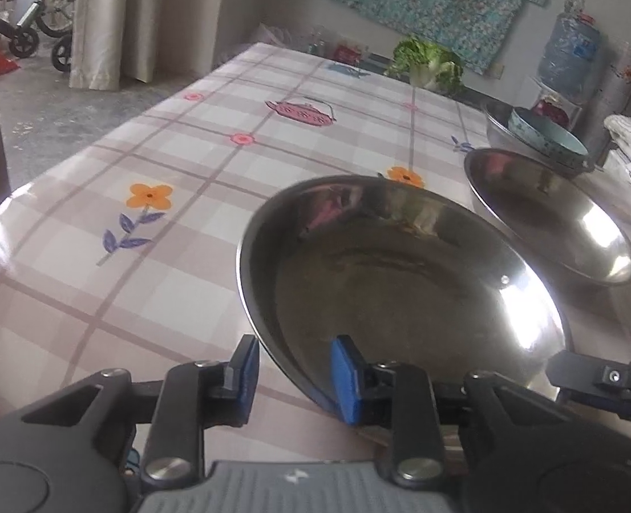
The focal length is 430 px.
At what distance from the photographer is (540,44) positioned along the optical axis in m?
1.78

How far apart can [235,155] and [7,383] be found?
24.4cm

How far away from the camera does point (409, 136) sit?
45.1 cm

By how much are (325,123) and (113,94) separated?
134.6 cm

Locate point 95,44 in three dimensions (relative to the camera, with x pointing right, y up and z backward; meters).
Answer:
(-0.810, 0.786, -1.283)

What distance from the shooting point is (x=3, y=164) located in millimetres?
541

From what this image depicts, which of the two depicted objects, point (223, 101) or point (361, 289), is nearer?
point (361, 289)

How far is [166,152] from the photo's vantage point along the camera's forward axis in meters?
0.32

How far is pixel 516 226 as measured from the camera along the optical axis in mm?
358

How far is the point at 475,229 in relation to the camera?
0.846 ft

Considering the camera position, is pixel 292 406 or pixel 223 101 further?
pixel 223 101

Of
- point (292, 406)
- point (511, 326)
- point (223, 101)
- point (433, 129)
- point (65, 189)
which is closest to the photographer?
point (292, 406)

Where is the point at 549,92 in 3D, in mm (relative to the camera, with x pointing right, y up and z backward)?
(1146, 780, -1726)

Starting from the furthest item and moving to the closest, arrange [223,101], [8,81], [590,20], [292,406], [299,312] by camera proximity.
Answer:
[590,20] → [8,81] → [223,101] → [299,312] → [292,406]

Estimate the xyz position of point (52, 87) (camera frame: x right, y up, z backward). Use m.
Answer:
(-1.050, 0.677, -1.372)

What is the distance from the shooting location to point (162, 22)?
154.9 centimetres

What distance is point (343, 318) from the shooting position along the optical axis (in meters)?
0.21

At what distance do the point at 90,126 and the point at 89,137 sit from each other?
0.08 metres

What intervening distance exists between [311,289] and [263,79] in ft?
1.19

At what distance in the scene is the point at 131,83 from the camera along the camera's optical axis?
1.50 m

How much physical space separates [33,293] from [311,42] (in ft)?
6.79

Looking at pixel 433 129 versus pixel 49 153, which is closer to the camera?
pixel 433 129

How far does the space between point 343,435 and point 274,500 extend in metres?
0.13
